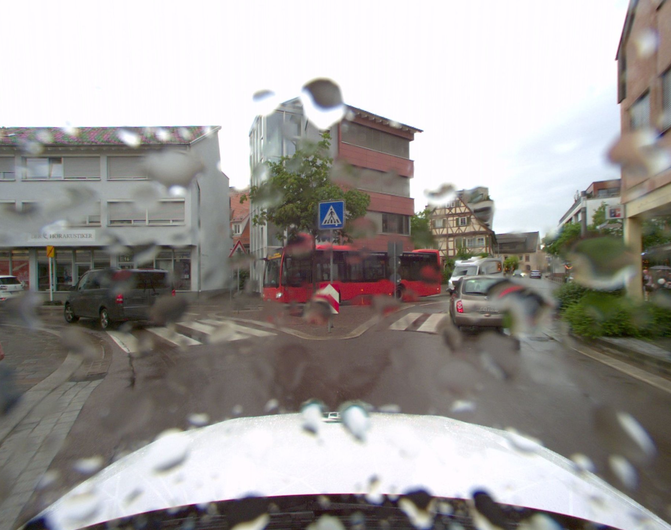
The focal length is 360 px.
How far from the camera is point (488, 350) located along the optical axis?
7.08 m

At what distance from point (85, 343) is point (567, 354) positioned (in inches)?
415

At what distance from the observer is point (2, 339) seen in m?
3.34

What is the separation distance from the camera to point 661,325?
7254 mm

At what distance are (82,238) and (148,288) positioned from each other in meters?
14.2

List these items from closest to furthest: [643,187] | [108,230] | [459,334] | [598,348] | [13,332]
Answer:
1. [13,332]
2. [598,348]
3. [459,334]
4. [643,187]
5. [108,230]

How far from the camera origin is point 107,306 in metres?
10.8

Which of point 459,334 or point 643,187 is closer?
point 459,334

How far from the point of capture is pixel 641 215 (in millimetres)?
11220

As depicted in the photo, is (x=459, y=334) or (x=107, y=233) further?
(x=107, y=233)

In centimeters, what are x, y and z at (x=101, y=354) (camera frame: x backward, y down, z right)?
(-735, 185, -490)

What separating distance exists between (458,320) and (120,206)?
20693 millimetres

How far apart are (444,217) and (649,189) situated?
41.0 meters

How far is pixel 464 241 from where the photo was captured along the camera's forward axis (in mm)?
48877

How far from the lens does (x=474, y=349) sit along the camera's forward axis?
706 cm

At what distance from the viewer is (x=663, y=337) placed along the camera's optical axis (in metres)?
7.00

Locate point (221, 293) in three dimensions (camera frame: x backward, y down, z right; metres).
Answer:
(-26.74, 2.16, -8.65)

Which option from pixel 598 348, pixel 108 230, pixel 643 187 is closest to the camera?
pixel 598 348

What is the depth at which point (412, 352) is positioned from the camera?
22.7 ft

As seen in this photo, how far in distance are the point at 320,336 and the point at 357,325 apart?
3.30ft

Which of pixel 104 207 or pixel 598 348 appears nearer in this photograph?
pixel 598 348

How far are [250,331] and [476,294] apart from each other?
235 inches

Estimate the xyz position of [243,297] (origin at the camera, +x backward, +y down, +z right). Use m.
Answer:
(-24.00, 2.19, -6.25)
